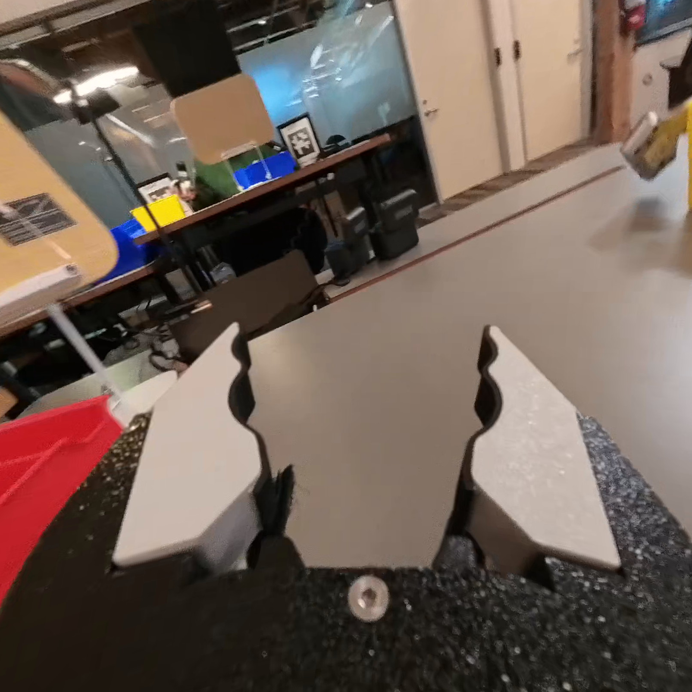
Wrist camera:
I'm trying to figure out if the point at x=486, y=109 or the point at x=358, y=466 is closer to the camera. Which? the point at x=358, y=466
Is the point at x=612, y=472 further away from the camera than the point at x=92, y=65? no
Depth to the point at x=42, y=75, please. around 306.8 cm
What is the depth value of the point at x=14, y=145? around 40.7 cm
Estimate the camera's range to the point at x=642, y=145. around 38.2 cm
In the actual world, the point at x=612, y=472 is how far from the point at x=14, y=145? around 58.6 cm
